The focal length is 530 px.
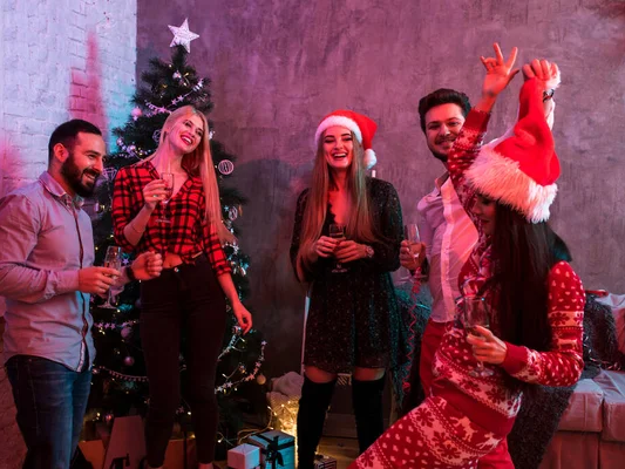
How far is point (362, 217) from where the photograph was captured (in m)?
2.59

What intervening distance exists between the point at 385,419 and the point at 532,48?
9.28ft

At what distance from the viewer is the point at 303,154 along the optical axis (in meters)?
4.00

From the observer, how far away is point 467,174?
1.55 m

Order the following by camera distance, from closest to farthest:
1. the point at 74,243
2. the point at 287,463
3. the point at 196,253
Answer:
1. the point at 74,243
2. the point at 196,253
3. the point at 287,463

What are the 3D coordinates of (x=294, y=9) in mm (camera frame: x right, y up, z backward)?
(-131, 1683, -3968)

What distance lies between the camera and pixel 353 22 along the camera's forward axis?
12.8 ft

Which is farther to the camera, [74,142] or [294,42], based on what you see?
[294,42]

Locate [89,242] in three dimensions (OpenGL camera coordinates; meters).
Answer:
(-0.93, -0.03, -2.23)

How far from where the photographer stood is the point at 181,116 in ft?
8.25

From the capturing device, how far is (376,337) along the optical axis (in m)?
2.51

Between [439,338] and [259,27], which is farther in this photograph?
[259,27]

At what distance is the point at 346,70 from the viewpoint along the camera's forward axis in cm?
391

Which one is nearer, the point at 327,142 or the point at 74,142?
the point at 74,142

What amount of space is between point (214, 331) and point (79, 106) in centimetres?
189

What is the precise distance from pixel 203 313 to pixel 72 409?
0.66 metres

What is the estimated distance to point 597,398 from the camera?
9.33 ft

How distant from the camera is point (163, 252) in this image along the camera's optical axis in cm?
243

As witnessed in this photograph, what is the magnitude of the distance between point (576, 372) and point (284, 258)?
283cm

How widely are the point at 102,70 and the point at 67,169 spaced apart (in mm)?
1864

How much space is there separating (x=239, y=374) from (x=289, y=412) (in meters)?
0.46

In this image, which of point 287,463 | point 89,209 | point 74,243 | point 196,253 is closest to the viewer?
point 74,243

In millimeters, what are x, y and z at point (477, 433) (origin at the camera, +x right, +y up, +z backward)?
(447, -538, -1423)
